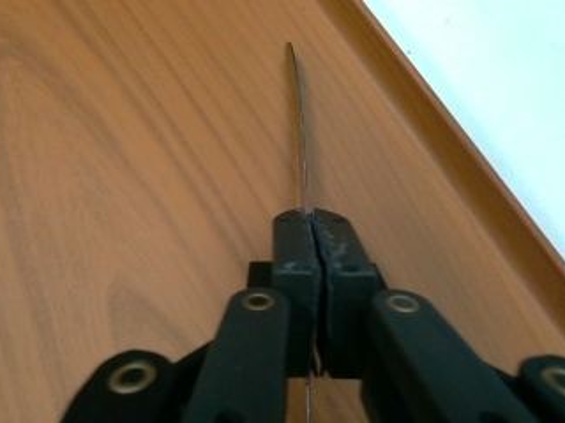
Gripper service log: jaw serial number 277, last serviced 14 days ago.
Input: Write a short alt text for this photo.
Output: A black gripper holds a thin metal object over a brown wood-grain surface.
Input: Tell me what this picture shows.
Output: Your black gripper jaws are pinching a thin, slightly curved metallic object above a wood-grain surface, with a pale, bright area beyond a raised brown edge at the upper right.
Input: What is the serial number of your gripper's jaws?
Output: The jaw serial number is 277.
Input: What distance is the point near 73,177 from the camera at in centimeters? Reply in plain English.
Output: The camera sees the point near 73,177 at a depth of 12.3 centimeters.
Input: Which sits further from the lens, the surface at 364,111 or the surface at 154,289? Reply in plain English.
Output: Comparing the surface at 364,111 and the surface at 154,289, the more distant object is the surface at 364,111.
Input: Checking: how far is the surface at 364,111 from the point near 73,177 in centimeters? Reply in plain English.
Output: distance from the surface at 364,111 to the point near 73,177 is roughly 10.1 centimeters
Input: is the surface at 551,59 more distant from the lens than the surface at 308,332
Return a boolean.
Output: true
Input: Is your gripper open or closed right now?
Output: Closed on a thin object
